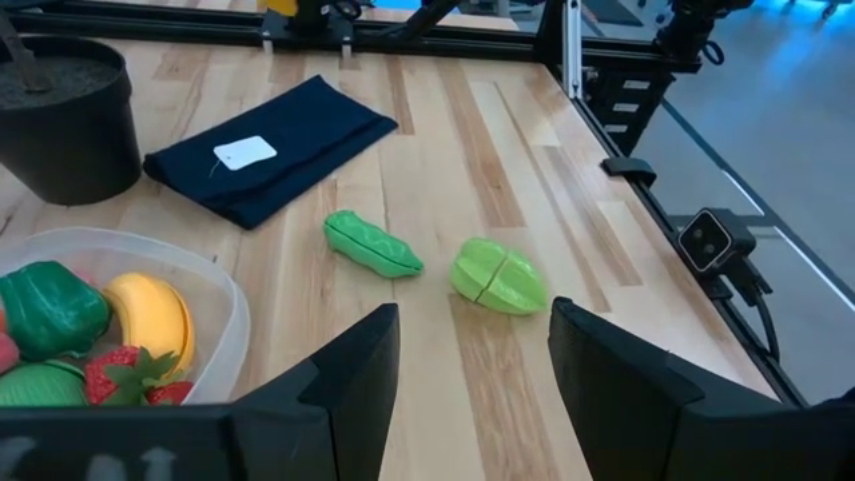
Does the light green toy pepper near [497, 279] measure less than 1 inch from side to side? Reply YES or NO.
NO.
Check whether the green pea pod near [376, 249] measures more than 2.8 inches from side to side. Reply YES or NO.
NO.
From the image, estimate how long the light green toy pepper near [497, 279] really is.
2.9 inches.
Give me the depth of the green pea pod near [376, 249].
13.3 inches.
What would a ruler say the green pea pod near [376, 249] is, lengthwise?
3.4 inches.
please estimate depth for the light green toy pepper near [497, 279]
12.6 inches.
